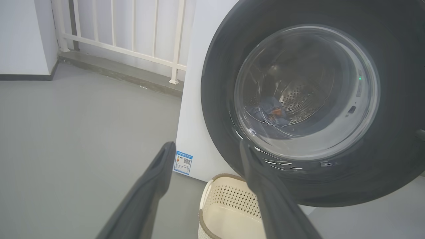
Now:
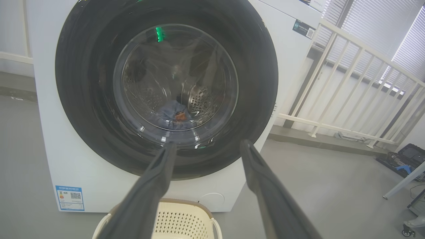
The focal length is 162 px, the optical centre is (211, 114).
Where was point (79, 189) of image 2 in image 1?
[191, 157]
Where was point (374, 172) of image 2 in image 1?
out of view
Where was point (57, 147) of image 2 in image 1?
[186, 123]
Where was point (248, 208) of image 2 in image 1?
[327, 218]
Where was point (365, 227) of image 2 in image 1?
out of view
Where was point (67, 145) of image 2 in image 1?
[192, 123]
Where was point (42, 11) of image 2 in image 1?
[199, 27]
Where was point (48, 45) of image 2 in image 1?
[198, 51]
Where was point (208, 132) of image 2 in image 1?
[302, 130]
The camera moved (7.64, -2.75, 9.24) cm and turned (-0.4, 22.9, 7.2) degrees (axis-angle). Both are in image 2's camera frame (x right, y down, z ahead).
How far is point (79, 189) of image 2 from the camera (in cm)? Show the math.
Match in image 1: (191, 157)
Lens distortion: too large to triangulate
Depth ≈ 41.0 cm
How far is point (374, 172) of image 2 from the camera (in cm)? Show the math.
Match in image 1: out of view, so can't triangulate
Depth ≈ 119.4 cm
